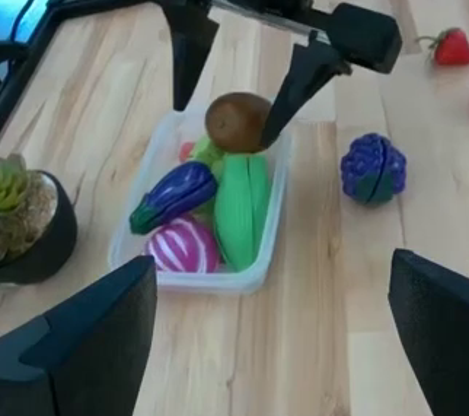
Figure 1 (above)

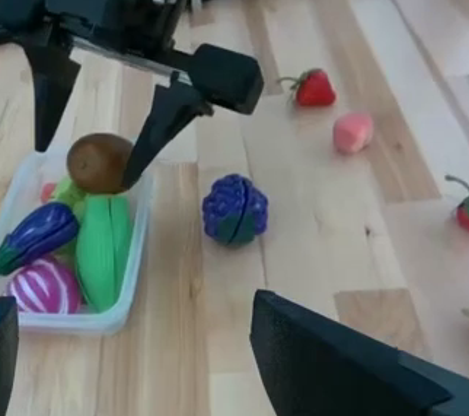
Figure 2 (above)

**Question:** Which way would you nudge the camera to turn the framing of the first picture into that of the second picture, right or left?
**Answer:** Right

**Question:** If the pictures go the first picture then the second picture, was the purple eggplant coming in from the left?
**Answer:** No

